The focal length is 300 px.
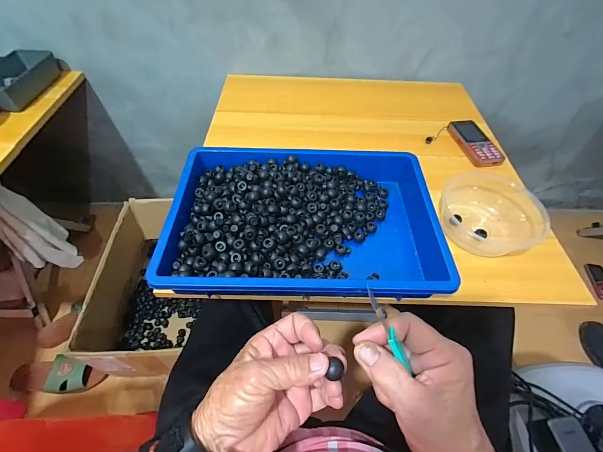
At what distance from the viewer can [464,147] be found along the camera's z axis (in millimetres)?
587

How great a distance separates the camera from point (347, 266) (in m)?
0.424

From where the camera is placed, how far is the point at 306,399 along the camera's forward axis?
0.270 metres

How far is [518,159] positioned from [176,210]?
111.7 cm

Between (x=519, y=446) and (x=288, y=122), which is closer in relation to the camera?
(x=519, y=446)

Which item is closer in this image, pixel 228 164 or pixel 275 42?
pixel 228 164

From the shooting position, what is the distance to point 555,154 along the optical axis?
100.8 centimetres

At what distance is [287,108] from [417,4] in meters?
0.371

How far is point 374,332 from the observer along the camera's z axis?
24.9 centimetres

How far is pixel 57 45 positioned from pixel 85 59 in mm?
59

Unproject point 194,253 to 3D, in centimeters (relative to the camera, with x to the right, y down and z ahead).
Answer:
(-14.4, 3.7, 40.1)

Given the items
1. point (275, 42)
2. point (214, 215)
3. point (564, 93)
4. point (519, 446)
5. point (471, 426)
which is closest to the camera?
point (471, 426)

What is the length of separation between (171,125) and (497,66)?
90.5 centimetres

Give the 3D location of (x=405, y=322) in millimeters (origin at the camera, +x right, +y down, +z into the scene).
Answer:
(85, 79, 244)

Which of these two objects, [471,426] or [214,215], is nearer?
[471,426]

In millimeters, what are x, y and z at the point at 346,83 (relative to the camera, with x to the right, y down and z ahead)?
(118, -377, 785)

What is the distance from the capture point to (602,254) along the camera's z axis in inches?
42.94

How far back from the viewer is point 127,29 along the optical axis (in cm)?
68.0

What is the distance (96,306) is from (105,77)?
579 mm

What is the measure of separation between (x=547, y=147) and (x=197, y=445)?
1248mm

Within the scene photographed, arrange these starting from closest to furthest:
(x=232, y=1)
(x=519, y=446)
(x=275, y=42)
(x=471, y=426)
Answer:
1. (x=471, y=426)
2. (x=519, y=446)
3. (x=232, y=1)
4. (x=275, y=42)

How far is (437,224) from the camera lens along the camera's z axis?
40.3cm

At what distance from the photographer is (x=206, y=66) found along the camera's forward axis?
2.435ft
